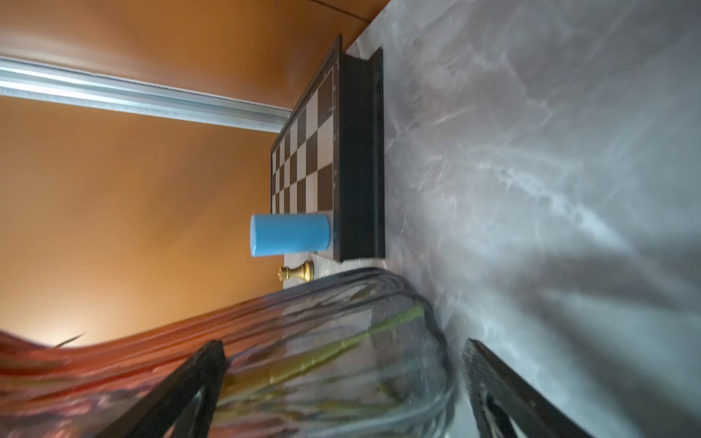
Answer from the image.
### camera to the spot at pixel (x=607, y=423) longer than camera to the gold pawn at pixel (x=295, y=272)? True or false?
false

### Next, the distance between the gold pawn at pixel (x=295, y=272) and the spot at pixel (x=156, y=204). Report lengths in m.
0.343 meters

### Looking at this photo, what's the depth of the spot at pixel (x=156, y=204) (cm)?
48.3 centimeters

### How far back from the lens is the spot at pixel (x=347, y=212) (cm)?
18.6 centimeters

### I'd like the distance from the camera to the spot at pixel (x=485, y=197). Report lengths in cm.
11.8 centimeters

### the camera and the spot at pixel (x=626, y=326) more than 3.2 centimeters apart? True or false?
true

